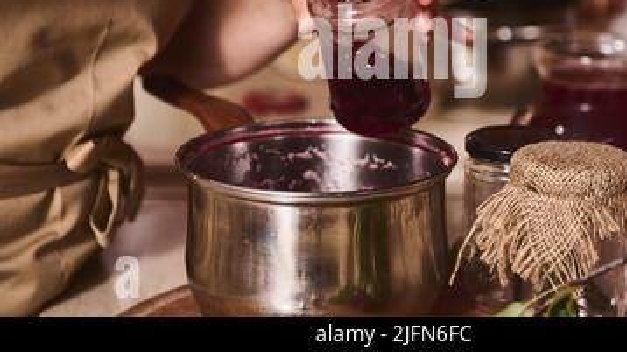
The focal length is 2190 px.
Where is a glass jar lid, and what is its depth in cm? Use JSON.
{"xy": [503, 140], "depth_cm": 160.2}
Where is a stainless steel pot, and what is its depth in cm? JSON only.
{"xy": [317, 221], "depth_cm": 155.4}
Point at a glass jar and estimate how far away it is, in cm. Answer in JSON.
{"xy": [370, 46], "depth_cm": 162.1}
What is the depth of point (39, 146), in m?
1.724
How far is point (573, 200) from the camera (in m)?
1.482
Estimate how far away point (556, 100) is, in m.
1.877
